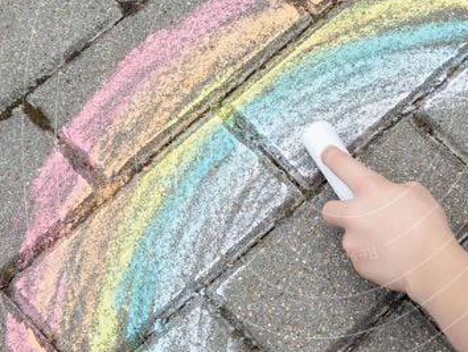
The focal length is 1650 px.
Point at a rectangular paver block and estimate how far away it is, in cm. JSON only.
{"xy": [151, 244], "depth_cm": 114.1}
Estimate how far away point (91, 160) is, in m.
1.157
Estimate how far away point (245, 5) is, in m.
1.190
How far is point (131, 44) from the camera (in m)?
1.181
